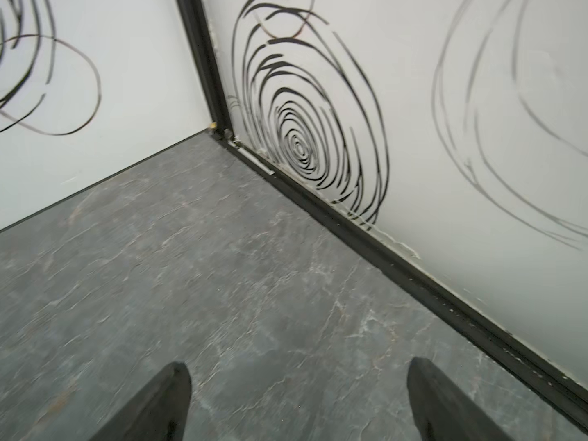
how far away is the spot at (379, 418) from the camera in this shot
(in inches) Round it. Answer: Looks like 8 inches.
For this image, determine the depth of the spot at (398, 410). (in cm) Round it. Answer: Its depth is about 21 centimetres.
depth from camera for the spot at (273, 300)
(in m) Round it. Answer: It's roughly 0.28 metres from the lens.
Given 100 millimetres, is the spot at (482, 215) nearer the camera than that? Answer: No
